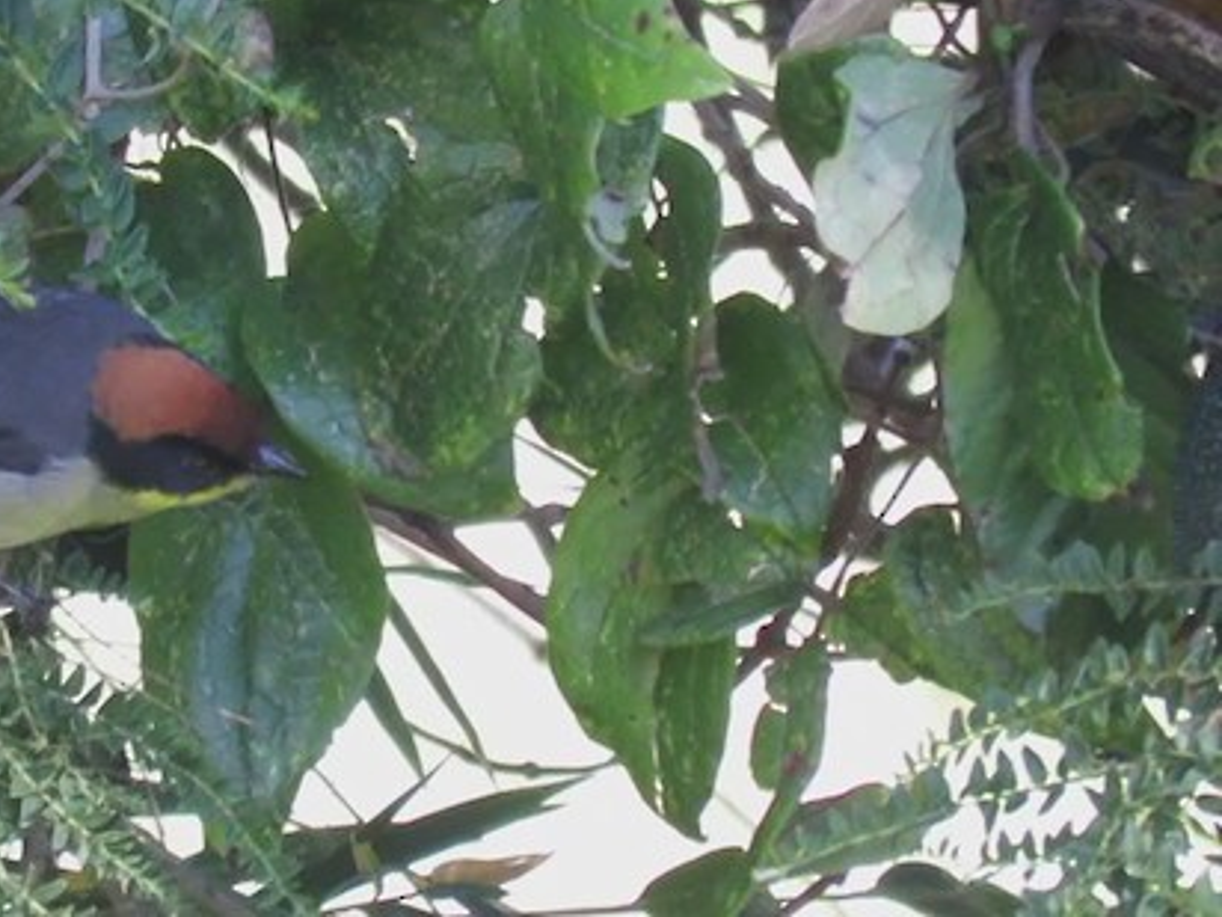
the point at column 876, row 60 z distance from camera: 903 millimetres.
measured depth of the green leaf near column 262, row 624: 1003 millimetres.
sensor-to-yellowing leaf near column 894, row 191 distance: 899 millimetres.
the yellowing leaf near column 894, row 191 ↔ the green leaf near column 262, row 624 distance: 183 millimetres.
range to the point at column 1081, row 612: 956 millimetres.
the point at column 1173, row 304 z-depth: 973 millimetres.
